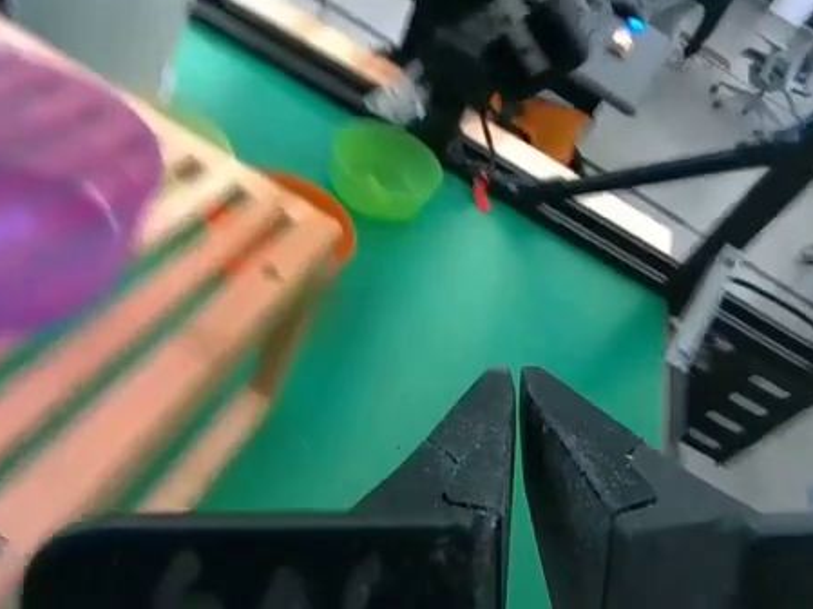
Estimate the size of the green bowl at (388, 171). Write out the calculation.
Physical size ≈ 12.2 cm
Edges: (331, 167), (442, 175)
Size in pixels = √((442 − 331)² + (175 − 167)²) = 111 px
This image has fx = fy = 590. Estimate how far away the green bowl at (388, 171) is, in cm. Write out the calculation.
Depth = focal length × physical size / size in pixels = 590 × 12.2 / 111 = 64.8 cm
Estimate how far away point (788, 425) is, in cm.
87.4
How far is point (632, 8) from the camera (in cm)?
156.4
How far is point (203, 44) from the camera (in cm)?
71.1
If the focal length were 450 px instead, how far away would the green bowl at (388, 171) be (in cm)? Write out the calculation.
Depth = focal length × physical size / size in pixels = 450 × 12.2 / 111 = 49.5 cm
